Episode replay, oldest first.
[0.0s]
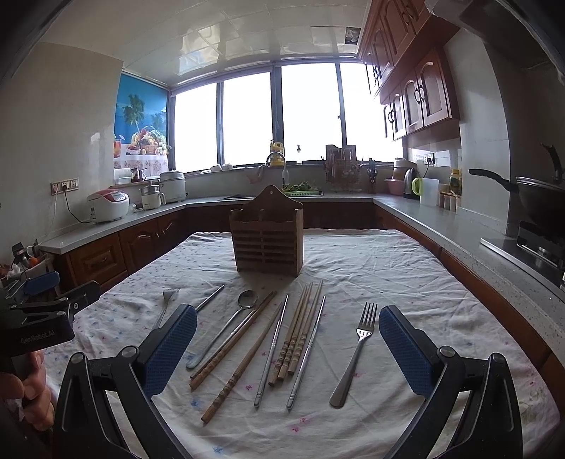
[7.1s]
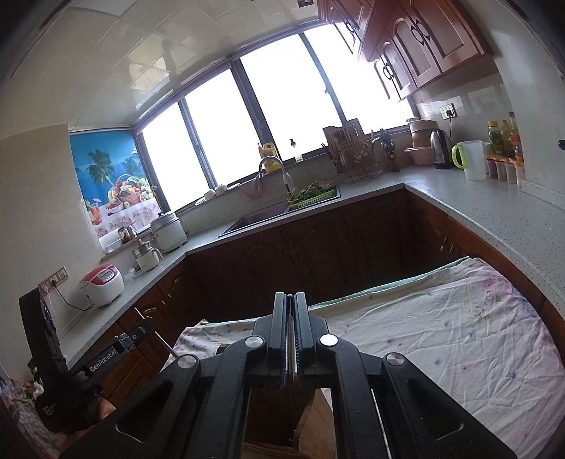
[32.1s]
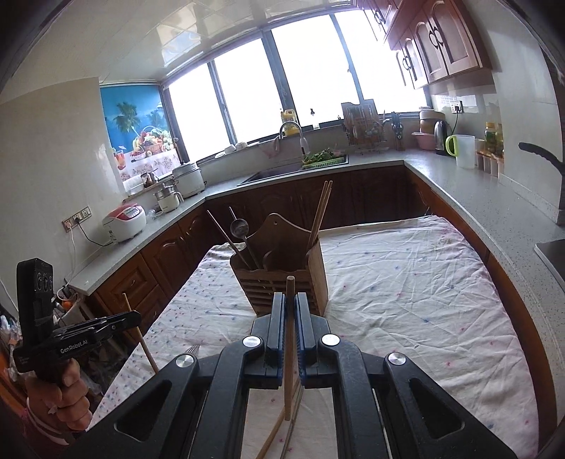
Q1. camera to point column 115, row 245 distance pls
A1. 3.8 feet

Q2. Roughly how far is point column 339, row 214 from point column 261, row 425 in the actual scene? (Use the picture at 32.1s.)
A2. 4.3 feet

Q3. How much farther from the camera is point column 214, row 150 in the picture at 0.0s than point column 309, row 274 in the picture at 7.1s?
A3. 3.0 feet

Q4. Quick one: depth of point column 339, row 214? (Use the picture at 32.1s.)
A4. 4.5 feet

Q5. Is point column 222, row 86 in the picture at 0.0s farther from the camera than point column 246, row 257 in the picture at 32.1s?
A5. Yes

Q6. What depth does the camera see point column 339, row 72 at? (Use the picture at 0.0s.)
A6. 5.7 feet

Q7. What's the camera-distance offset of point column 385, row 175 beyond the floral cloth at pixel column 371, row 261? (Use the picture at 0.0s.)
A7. 3.9 feet

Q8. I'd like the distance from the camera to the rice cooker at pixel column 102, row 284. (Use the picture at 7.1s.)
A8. 2.8 feet

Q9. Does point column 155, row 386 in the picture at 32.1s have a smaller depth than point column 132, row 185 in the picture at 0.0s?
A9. Yes

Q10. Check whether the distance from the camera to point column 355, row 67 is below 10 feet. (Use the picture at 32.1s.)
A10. Yes

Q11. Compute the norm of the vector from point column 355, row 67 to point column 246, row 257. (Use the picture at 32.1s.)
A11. 6.5 feet

